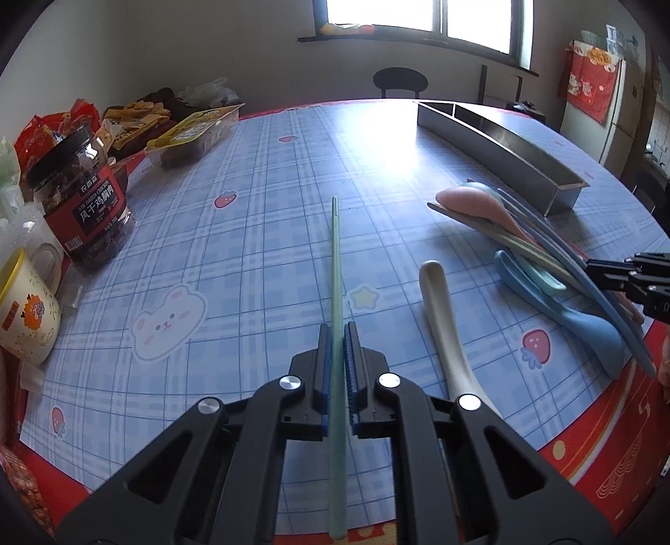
- What depth does the camera see the checked tablecloth near <251, 259> at?
- I'd say 18.2 centimetres.
- Can you tell if the spot at <285, 289> is closer to the camera than the white spoon near <440, 318>?
- No
- Find a green chopstick. Give the pixel, then the depth in cm.
- <335, 259>, 17.0 centimetres
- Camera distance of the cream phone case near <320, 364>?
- This photo doesn't show any cream phone case.
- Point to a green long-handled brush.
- I can't tell, because I don't see any green long-handled brush.
- Checking: how far is the spot at <516, 93> from my camera right now?
- That's 107.0 centimetres.
